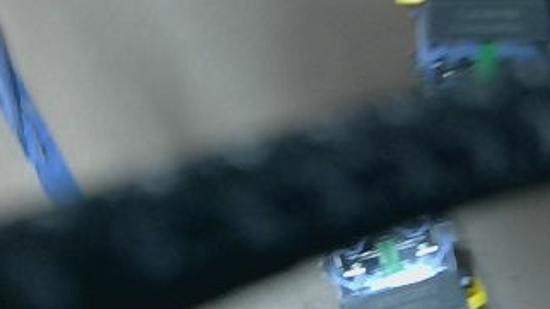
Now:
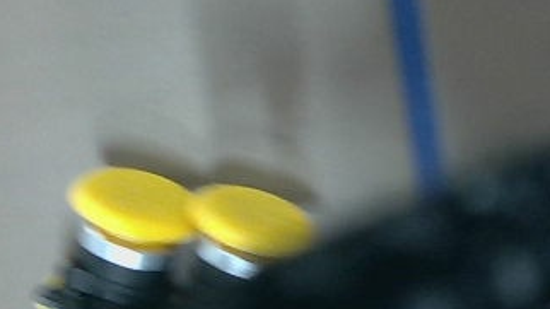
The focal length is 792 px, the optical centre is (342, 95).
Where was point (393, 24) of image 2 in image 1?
out of view
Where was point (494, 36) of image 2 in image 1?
out of view
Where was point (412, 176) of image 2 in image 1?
out of view
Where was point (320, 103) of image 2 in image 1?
out of view
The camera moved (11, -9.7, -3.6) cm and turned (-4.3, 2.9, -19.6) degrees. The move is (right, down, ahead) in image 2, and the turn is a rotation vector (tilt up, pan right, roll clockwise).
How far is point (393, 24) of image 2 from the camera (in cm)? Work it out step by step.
Match in image 1: out of view, so can't triangulate
Depth ~ 25.6 cm
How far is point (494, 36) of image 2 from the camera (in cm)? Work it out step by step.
Match in image 1: out of view, so can't triangulate
Depth ~ 25.6 cm
